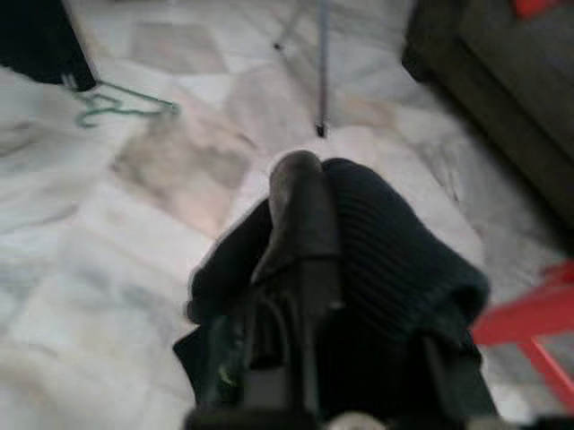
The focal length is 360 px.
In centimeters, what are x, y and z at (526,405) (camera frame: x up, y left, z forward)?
(-40.4, -49.3, 76.0)

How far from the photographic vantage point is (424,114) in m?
1.167

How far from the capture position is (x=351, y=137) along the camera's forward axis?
1051 millimetres

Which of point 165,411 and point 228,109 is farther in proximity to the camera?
point 228,109

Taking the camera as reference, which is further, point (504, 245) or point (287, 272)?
point (504, 245)

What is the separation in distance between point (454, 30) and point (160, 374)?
1127 millimetres

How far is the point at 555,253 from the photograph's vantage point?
0.958 metres

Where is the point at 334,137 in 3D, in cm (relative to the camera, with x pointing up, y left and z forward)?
(21.0, -13.2, 104.0)

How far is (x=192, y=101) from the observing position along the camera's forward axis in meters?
1.020

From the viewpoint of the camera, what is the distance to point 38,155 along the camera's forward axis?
855 millimetres

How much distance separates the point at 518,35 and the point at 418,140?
1.142ft

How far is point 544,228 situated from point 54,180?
1253 millimetres

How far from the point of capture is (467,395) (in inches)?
2.95

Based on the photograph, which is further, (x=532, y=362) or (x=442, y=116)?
(x=442, y=116)

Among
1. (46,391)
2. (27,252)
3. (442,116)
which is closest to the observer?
(46,391)

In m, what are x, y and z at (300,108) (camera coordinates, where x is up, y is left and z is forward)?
(0.304, -0.034, 1.080)

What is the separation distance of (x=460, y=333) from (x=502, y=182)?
1.146m

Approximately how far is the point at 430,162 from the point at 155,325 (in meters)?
0.837

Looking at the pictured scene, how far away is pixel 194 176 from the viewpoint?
0.891m

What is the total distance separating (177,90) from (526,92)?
0.905m

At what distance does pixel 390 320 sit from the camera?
85mm

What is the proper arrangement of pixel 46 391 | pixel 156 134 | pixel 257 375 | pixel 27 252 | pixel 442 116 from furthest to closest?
1. pixel 442 116
2. pixel 156 134
3. pixel 27 252
4. pixel 46 391
5. pixel 257 375

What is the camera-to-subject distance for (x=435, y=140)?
111.1 cm
